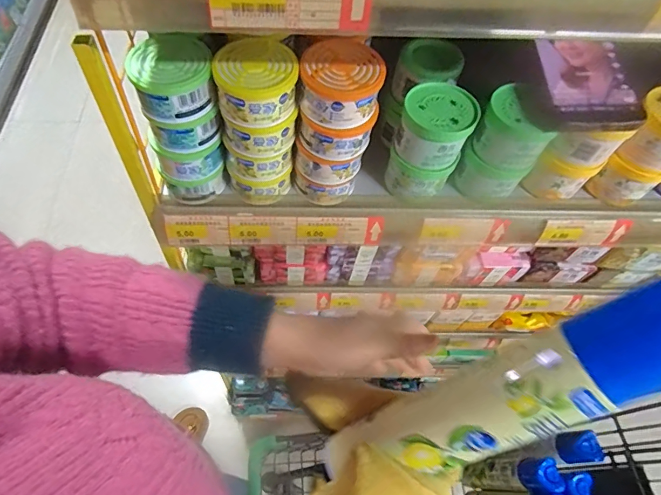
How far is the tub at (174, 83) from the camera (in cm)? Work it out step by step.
Edges: (125, 75), (212, 75)
Real span ≈ 7.2 cm
Apparent span = 212 − 125 = 87 px
Focal length ≈ 430 px
Depth = focal length × real span ÷ apparent span = 430 × 7.2 ÷ 87 = 35.6 cm
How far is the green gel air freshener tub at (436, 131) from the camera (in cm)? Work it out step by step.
Edges: (399, 122), (478, 122)
Real span ≈ 7.5 cm
Apparent span = 478 − 399 = 79 px
Depth = focal length × real span ÷ apparent span = 430 × 7.5 ÷ 79 = 40.8 cm
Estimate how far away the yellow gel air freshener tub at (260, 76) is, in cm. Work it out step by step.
Edges: (255, 37), (255, 127)
Real span ≈ 7.5 cm
Apparent span = 127 − 37 = 90 px
Depth = focal length × real span ÷ apparent span = 430 × 7.5 ÷ 90 = 35.8 cm
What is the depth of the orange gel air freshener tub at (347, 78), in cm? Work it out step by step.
Edges: (342, 37), (342, 129)
Real span ≈ 7.7 cm
Apparent span = 129 − 37 = 92 px
Depth = focal length × real span ÷ apparent span = 430 × 7.7 ÷ 92 = 36.0 cm
